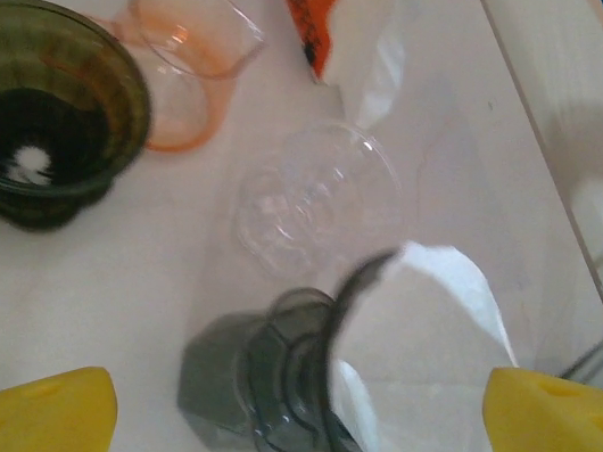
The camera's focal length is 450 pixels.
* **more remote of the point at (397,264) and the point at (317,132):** The point at (317,132).
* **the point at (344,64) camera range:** 42 cm.
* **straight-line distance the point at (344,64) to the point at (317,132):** 7 cm.
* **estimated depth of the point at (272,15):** 43 cm.
